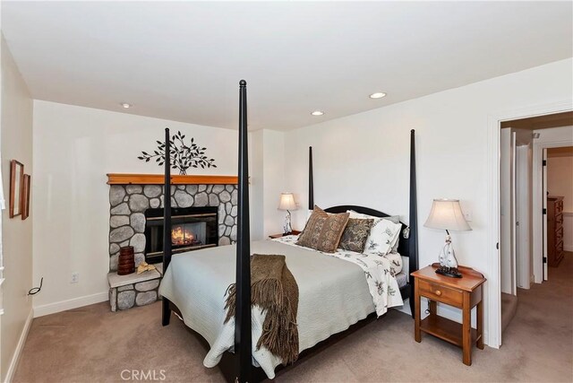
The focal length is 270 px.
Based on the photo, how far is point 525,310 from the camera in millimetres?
2992

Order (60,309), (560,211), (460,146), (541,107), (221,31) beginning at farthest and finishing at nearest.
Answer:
(560,211)
(60,309)
(460,146)
(541,107)
(221,31)

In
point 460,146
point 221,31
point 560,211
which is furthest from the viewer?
point 560,211

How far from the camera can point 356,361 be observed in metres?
2.17

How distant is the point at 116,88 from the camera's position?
2609 millimetres

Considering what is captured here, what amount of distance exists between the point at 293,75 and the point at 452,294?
87.8 inches

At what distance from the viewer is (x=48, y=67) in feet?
7.14

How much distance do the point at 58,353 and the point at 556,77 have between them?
179 inches

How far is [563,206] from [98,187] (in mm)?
8100

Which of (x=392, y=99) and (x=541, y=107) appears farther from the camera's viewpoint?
(x=392, y=99)

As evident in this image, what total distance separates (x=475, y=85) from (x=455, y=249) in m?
1.54

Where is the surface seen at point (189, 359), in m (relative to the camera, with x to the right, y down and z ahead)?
(-0.78, 1.35, 2.20)

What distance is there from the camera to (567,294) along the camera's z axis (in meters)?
3.40

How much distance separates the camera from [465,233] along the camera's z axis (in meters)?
2.56

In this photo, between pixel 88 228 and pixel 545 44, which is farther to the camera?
pixel 88 228

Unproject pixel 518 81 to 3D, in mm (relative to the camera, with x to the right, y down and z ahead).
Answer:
(1931, -915, 2262)

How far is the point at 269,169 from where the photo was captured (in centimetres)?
452

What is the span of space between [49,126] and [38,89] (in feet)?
1.75

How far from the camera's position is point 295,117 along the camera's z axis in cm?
373

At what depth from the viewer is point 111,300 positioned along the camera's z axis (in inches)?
121

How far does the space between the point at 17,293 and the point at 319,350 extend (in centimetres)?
247

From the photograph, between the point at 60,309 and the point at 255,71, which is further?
the point at 60,309

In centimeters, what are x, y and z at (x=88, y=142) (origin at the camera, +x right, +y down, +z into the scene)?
(-238, -59, 327)
